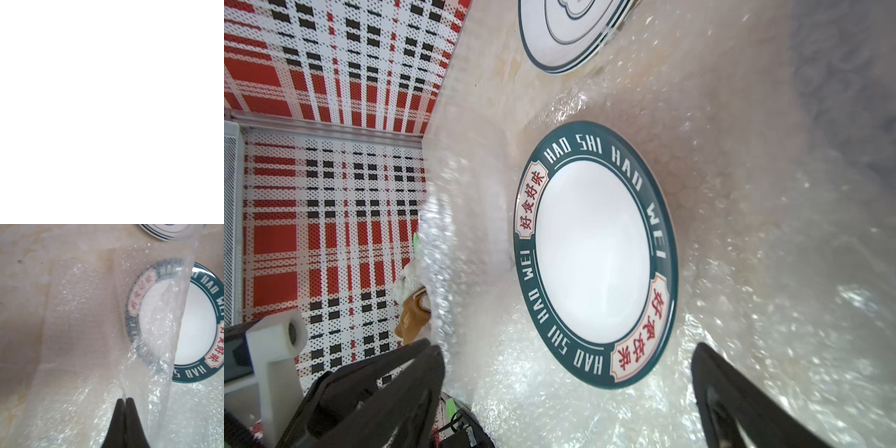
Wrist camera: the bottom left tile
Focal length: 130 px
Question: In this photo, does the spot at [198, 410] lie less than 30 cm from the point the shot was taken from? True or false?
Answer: True

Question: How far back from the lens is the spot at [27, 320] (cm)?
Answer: 21.5 cm

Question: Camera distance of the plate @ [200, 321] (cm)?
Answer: 23.4 cm

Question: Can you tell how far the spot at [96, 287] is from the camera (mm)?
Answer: 226 mm

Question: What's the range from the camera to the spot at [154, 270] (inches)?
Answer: 9.1 in

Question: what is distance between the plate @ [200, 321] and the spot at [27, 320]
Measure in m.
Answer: 0.312 m

